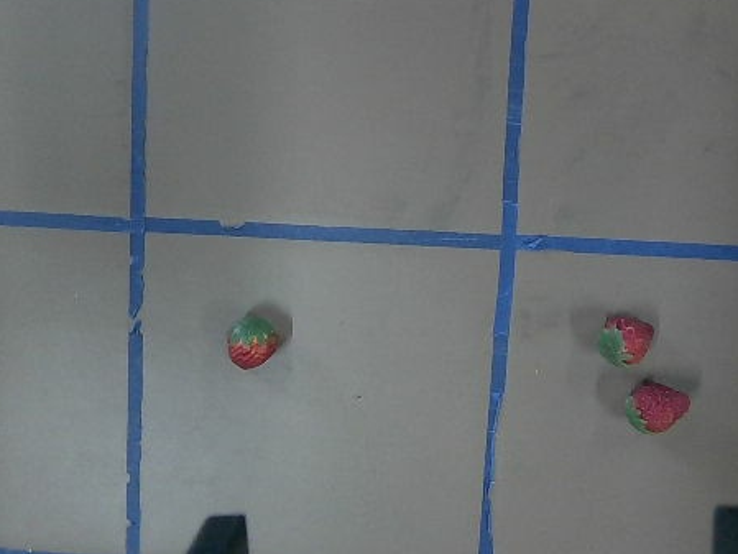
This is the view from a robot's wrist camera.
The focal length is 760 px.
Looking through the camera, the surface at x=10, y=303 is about 52.3 cm away.
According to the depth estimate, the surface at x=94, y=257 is 51.4 cm from the camera.
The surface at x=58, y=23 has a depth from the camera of 49.4 cm.
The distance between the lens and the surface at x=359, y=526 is 52.5 cm.
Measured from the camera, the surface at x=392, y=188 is 49.0 cm away.
